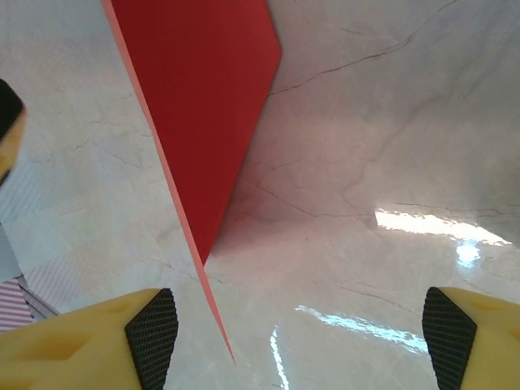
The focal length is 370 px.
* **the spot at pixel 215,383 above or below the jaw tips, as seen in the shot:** Below
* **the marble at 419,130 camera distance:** 10.9 cm
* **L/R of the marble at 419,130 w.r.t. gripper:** Right
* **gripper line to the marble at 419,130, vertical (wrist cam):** 3.4 cm up
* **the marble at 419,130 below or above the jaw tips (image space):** Above
